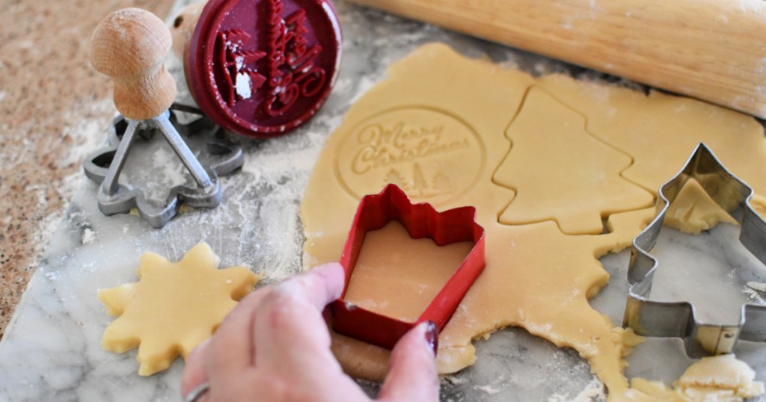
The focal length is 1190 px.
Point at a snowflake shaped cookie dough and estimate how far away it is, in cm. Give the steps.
Pixel: (171, 306)
Edges: (102, 346), (242, 267)
Size in the image = √((242 - 102)² + (346 - 267)²) = 161 px
True size ≈ 6.6 cm
Distance = focal length × true size / size in the image = 1190 × 6.6 / 161 = 48.8 cm
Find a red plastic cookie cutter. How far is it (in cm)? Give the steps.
Pixel: (416, 229)
Edges: (354, 336), (458, 208)
Size in the image = √((458 - 354)² + (336 - 208)²) = 165 px
True size ≈ 6.9 cm
Distance = focal length × true size / size in the image = 1190 × 6.9 / 165 = 49.8 cm
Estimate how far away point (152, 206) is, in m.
0.542
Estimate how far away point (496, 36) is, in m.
0.588
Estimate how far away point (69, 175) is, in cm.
59.4
